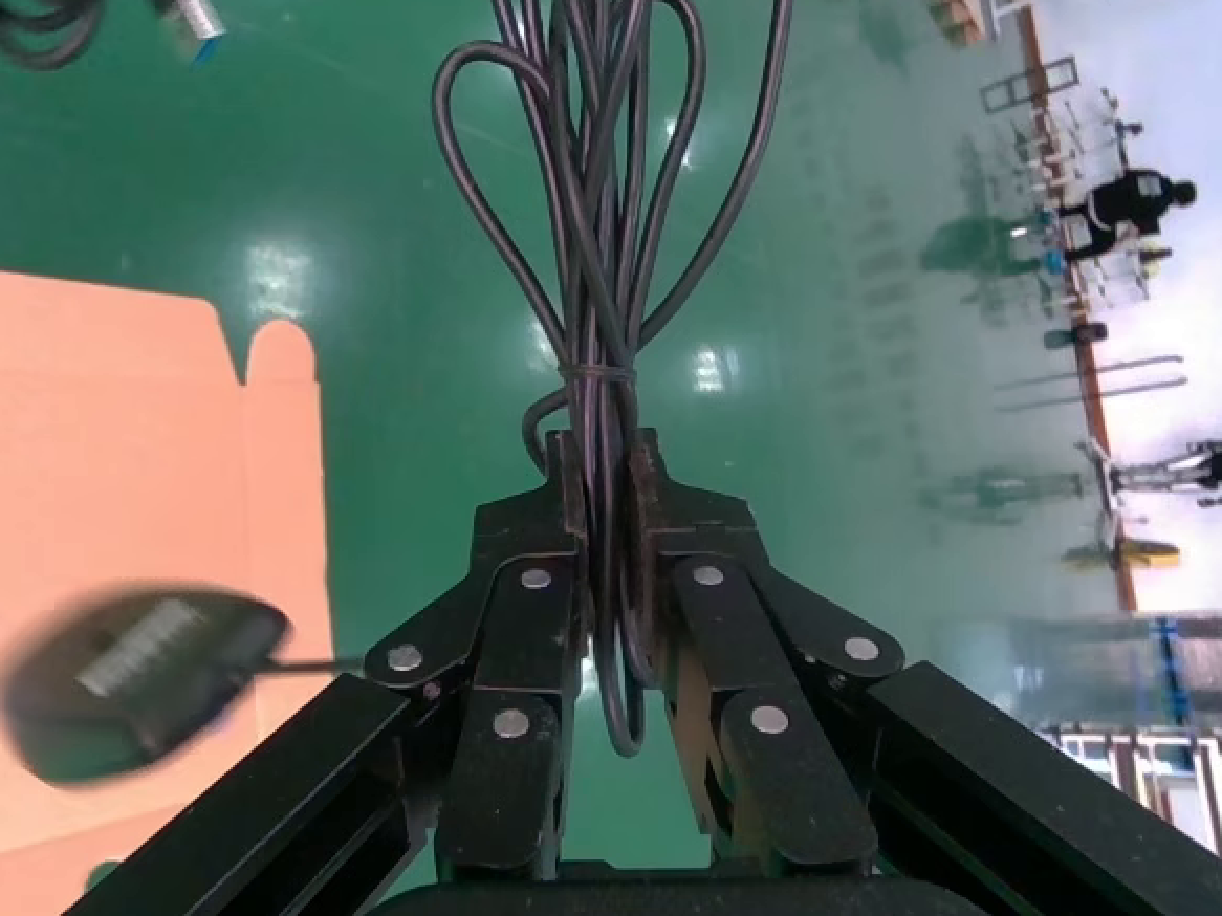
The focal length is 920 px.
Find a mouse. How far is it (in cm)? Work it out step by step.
Location: (133, 675)
Edge pixels: (11, 733), (277, 609)
Size in the image = √((277 - 11)² + (733 - 609)²) = 293 px
Physical size ≈ 14.5 cm
Distance = focal length · physical size / size in the image = 920 · 14.5 / 293 = 45.5 cm
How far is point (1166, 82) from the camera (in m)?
3.725
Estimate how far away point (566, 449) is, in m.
0.141
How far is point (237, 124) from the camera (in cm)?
62.7
